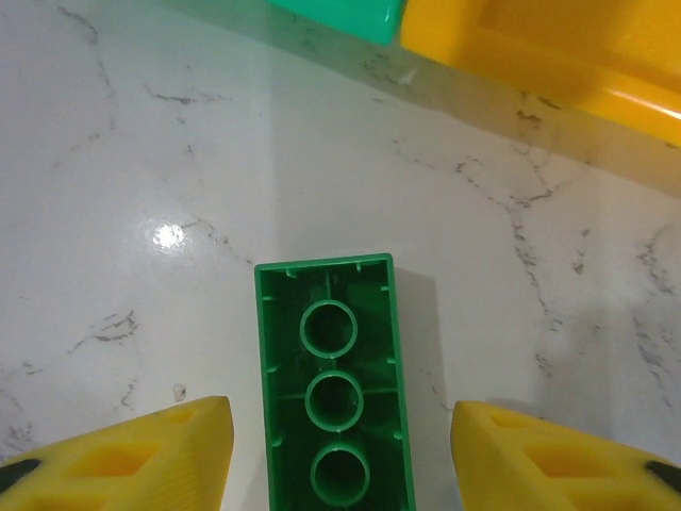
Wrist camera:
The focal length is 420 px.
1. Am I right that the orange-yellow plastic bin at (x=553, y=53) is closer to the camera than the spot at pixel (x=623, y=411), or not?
Yes
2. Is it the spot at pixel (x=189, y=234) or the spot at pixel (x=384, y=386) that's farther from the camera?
The spot at pixel (x=189, y=234)
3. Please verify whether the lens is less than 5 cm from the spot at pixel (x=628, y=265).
No
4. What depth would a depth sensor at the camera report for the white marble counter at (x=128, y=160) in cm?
13 cm
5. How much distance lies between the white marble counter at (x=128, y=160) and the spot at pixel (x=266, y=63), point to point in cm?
5 cm
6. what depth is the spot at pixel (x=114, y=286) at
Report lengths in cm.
12 cm
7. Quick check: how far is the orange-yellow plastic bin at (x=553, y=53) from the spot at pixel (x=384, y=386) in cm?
8 cm
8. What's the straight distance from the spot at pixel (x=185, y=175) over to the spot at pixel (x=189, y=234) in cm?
2 cm
